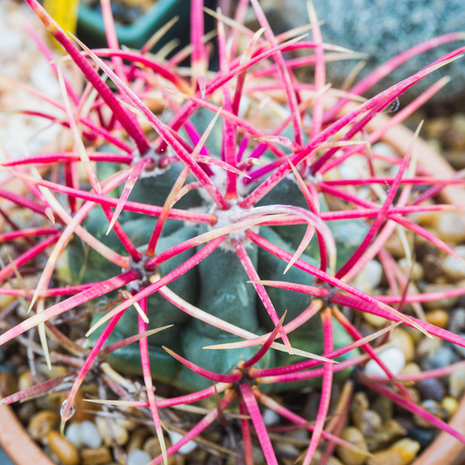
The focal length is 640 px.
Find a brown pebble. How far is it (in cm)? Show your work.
Position in the image: (386, 435)
Edges: (368, 448), (401, 425)
Span in pixels = sqrt((401 - 368)**2 + (448 - 425)**2) = 40 px
Physical span ~ 1.1 cm
Distance = focal length * physical span / span in pixels = 640 * 1.1 / 40 = 17.6 cm
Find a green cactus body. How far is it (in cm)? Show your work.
Position in the image: (211, 290)
Edges: (72, 270), (339, 324)
Span in pixels = sqrt((339 - 72)**2 + (324 - 270)**2) = 272 px
Physical span ~ 6.3 cm
Distance = focal length * physical span / span in pixels = 640 * 6.3 / 272 = 14.8 cm
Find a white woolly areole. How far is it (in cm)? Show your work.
Position in the image: (155, 162)
Edges: (133, 166), (174, 153)
Span in pixels = sqrt((174 - 133)**2 + (166 - 153)**2) = 43 px
Physical span ~ 1.0 cm
Distance = focal length * physical span / span in pixels = 640 * 1.0 / 43 = 14.9 cm
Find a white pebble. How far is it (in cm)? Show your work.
Position in the image: (389, 361)
Edges: (365, 372), (404, 355)
Span in pixels = sqrt((404 - 365)**2 + (372 - 355)**2) = 43 px
Physical span ~ 1.2 cm
Distance = focal length * physical span / span in pixels = 640 * 1.2 / 43 = 17.9 cm
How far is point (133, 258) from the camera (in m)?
0.134
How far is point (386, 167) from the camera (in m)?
0.224
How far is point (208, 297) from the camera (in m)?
0.144
